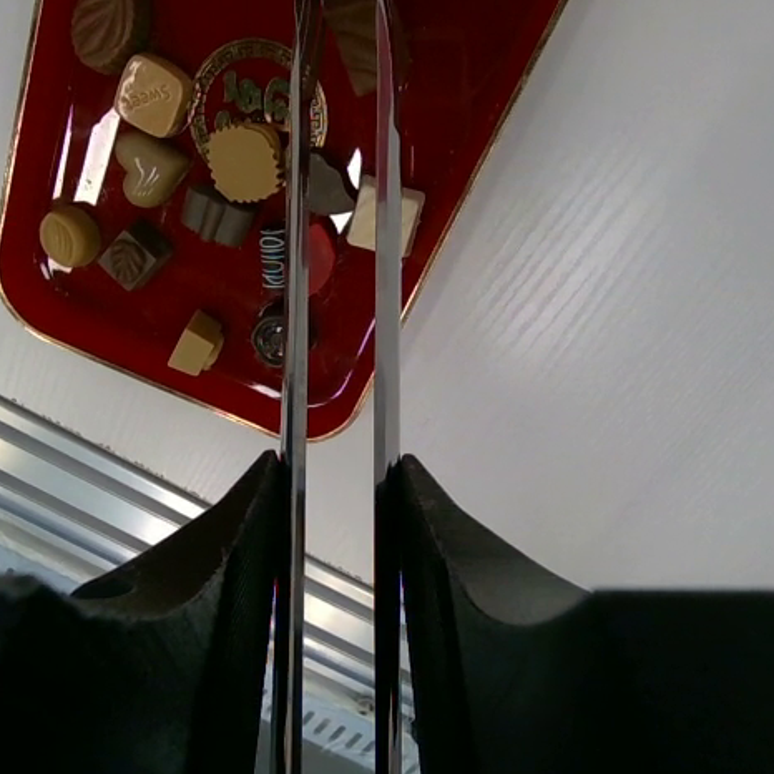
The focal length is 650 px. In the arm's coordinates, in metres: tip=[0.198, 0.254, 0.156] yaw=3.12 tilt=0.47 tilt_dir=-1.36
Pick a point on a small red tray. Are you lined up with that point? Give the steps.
Small red tray: at (475, 37)
Where the gripper would land: (383, 294)
Gap right in the picture ~ 0.031 m
Gap up in the picture ~ 0.098 m
Picture right, in the arm's axes = (cos(yaw), sin(yaw)) = (cos(3.12), sin(3.12)) = (-1.000, 0.022)
Picture up, in the arm's axes = (-sin(yaw), cos(yaw)) = (-0.022, -1.000)
Move = gap right * picture right + gap up * picture up = 0.031 * (-1.000, 0.022) + 0.098 * (-0.022, -1.000) = (-0.033, -0.097) m
Target = tip + move = (0.198, 0.254) + (-0.033, -0.097) = (0.165, 0.157) m
Distance to move = sqrt((-0.033)**2 + (-0.097)**2) = 0.102 m
Lined up (within 0.02 m)? 0.102 >= 0.02, so no
